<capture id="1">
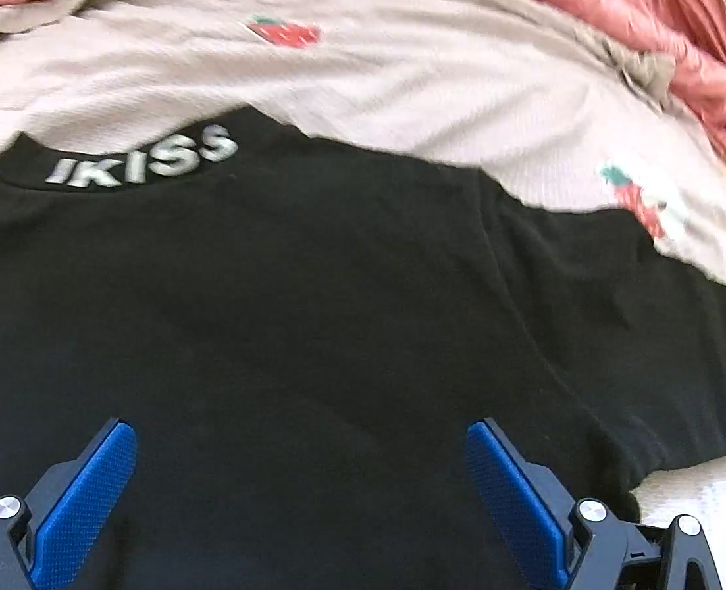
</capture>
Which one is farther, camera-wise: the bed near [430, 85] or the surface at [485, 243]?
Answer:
the bed near [430, 85]
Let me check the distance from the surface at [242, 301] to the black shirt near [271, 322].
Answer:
1.3 cm
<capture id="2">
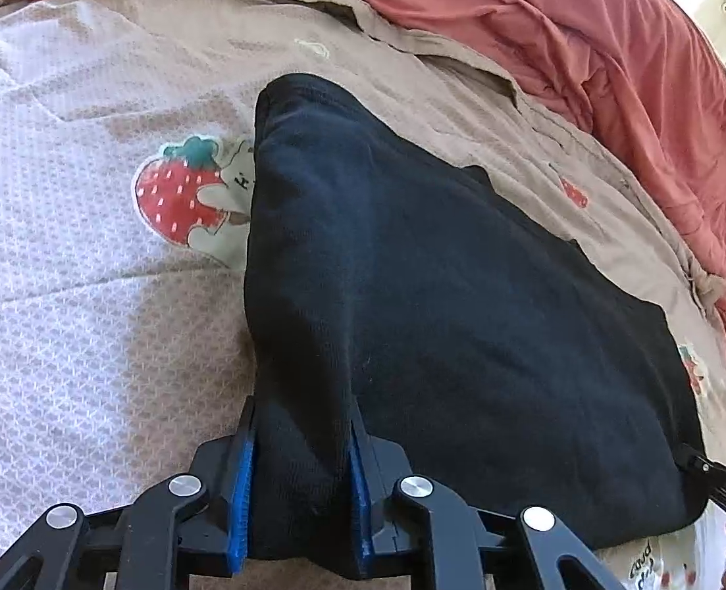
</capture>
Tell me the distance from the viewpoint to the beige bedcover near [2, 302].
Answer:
10.3 cm
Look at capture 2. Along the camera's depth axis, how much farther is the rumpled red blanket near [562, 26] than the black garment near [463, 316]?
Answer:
30.2 cm
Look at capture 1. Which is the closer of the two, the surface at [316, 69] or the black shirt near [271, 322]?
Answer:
the black shirt near [271, 322]
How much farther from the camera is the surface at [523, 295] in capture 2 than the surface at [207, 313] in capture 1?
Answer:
5.5 cm
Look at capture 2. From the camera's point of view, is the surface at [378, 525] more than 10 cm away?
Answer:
no
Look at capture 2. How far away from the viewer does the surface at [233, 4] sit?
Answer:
29.9 cm
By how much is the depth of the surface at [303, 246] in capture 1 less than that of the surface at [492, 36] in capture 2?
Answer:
31.2 cm
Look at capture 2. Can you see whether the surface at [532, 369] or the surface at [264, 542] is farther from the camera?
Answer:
the surface at [532, 369]
